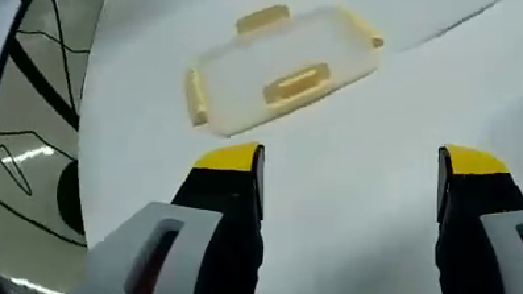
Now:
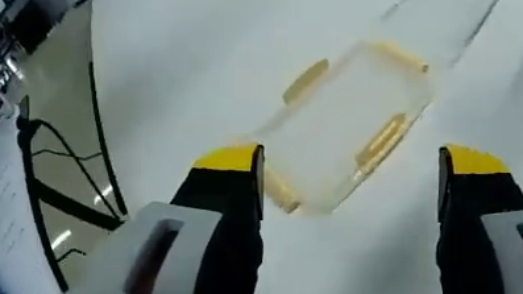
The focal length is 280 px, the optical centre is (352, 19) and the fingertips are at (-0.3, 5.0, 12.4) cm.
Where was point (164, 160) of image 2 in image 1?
[127, 60]
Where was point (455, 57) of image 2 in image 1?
[416, 42]
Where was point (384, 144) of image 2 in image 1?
[299, 88]
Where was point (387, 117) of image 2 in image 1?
[309, 64]
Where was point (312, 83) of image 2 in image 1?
[268, 24]
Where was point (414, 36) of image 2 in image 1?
[383, 14]
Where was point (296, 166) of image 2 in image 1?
[215, 88]
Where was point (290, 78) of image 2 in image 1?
[249, 11]
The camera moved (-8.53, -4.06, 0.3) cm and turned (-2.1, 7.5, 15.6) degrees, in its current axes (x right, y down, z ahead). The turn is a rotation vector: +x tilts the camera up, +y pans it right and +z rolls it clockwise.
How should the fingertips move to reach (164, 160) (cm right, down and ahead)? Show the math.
Same point in image 1: (127, 60)
Lens distortion: too large to triangulate
Depth by eye ≈ 23.5 cm
Right of the camera ≈ -21.5 cm
Down from the camera ≈ 16.1 cm
From the fingertips = (right, down, depth) - fingertips = (-21.5, 16.1, 23.5) - (-0.3, 5.0, 12.4) = (-21.2, 11.1, 11.1) cm
Between the fingers? no
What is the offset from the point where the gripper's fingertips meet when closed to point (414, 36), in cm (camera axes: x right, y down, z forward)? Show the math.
Same point in image 1: (383, 14)
Lens distortion: small
Without the rotation = (383, 14) rotated by (2.1, -7.5, -15.6) degrees = (343, 1)
Parallax in x = 343 - 414 = -71 px
Pixels from centre = 343 - 352 = -9 px
Depth = (focal length * move right - pixels from centre * move ahead) / parallax = (280 * (-8.53) - (-9) * 0.3) / (-71) = (-2388.4 - (-2.7)) / (-71) = -2385.7 / (-71) = 33.6 cm
Right of the camera = (x - centre x) * depth / focal length = (414 - 352) * 33.6 / 280 = 7.4 cm
Down from the camera = (y - centre y) * depth / focal length = (36 - 19) * 33.6 / 280 = 2.0 cm
From the fingertips = (right, down, depth) - fingertips = (7.4, 2.0, 33.6) - (-0.3, 5.0, 12.4) = (7.7, -3.0, 21.2) cm
Between the fingers? no
